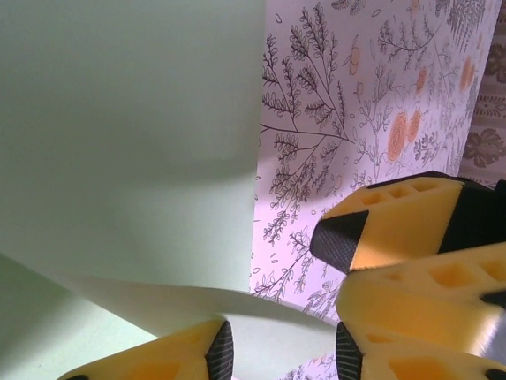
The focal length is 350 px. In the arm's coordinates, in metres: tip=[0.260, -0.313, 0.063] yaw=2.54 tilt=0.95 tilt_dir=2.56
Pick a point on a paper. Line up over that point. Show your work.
Paper: at (126, 130)
Where the gripper would land: (173, 277)
Error right in the image ≈ -0.007 m
Error up in the image ≈ 0.052 m
Image right, in the arm's axes = (cos(yaw), sin(yaw)) = (cos(2.54), sin(2.54)) = (-0.824, 0.566)
Image up, in the arm's axes = (-sin(yaw), cos(yaw)) = (-0.566, -0.824)
Move = error right · image right + error up · image up = -0.007 · (-0.824, 0.566) + 0.052 · (-0.566, -0.824) = (-0.024, -0.047) m
Goal = tip + move = (0.260, -0.313) + (-0.024, -0.047) = (0.236, -0.360) m
Length of the move = √((-0.024)² + (-0.047)²) = 0.053 m
Lined up before the move (within 0.02 m)? 0.053 ≥ 0.02, so no
